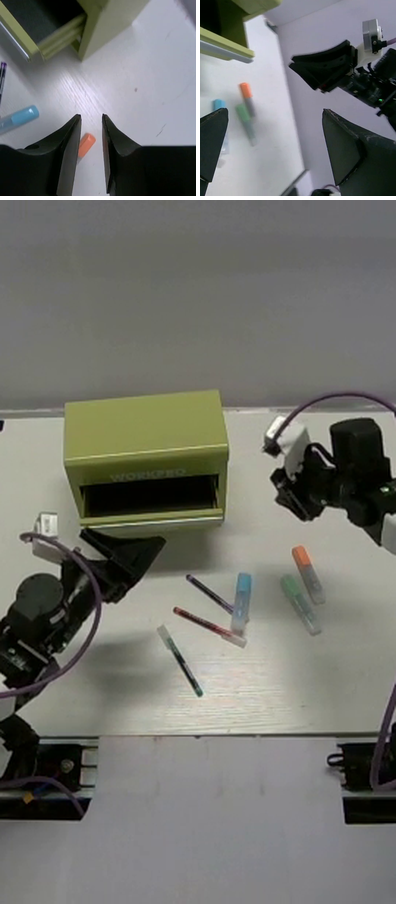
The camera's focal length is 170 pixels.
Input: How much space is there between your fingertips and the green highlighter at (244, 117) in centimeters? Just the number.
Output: 30.6
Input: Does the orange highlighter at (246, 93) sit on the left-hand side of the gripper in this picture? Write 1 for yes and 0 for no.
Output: 1
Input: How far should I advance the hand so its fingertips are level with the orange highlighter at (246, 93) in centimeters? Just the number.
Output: 21.9
